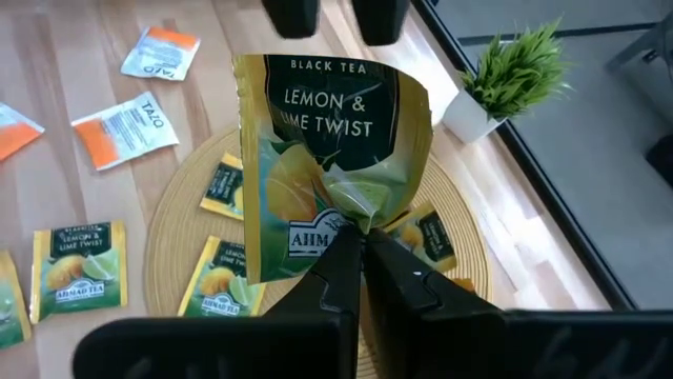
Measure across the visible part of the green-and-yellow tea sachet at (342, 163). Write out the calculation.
Physical span ≈ 5.8 cm
Opposite edges: (244, 169), (426, 158)
Span in the image = √((426 - 244)² + (169 - 158)²) = 182 px
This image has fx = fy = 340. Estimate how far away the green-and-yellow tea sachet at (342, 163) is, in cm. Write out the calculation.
Depth = focal length × physical span / span in the image = 340 × 5.8 / 182 = 10.8 cm
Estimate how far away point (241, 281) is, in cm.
31.4
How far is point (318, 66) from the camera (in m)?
0.095
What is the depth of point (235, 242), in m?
0.332
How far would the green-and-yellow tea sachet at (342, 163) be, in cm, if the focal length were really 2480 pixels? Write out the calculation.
Depth = focal length × physical span / span in the image = 2480 × 5.8 / 182 = 79.0 cm
